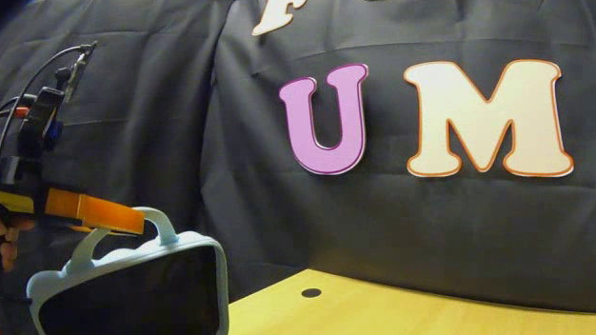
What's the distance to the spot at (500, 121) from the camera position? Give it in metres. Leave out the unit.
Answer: 0.586
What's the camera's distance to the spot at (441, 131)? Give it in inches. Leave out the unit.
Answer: 26.3
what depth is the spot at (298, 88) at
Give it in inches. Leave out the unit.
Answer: 36.0
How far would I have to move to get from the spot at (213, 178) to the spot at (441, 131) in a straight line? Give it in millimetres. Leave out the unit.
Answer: 834
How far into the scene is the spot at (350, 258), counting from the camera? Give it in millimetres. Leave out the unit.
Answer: 829
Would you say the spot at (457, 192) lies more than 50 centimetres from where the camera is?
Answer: Yep
